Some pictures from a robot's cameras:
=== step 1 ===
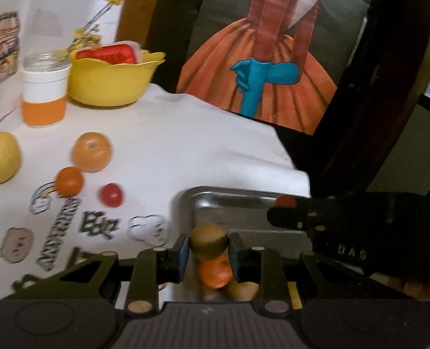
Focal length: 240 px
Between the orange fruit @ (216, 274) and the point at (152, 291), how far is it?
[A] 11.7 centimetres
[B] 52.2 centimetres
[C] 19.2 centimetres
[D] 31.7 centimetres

[A] 11.7 centimetres

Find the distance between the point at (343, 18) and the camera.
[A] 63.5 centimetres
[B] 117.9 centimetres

[A] 63.5 centimetres

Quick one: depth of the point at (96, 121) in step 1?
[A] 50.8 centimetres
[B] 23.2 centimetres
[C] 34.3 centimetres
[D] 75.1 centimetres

[C] 34.3 centimetres

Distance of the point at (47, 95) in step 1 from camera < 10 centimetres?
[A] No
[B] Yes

[A] No

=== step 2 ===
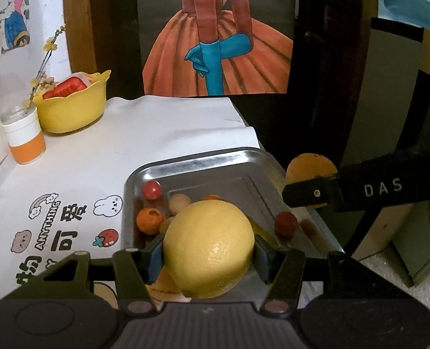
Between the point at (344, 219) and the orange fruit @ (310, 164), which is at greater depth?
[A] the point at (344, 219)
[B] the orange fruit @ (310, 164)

[A] the point at (344, 219)

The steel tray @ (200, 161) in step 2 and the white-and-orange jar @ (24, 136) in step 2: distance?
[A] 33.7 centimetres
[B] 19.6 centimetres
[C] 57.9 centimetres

[A] 33.7 centimetres

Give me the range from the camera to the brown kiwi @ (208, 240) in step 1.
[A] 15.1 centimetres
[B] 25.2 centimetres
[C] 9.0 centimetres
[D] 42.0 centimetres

[A] 15.1 centimetres

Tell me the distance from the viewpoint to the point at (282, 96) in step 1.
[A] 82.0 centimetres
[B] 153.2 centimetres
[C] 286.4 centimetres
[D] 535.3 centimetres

[A] 82.0 centimetres

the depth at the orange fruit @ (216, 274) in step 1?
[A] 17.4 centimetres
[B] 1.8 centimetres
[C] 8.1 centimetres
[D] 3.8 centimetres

[A] 17.4 centimetres

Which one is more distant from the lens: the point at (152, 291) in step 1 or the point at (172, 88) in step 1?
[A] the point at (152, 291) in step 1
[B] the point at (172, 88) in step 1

[B] the point at (172, 88) in step 1

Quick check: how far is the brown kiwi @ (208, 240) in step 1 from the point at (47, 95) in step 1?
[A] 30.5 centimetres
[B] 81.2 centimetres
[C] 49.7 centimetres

[A] 30.5 centimetres

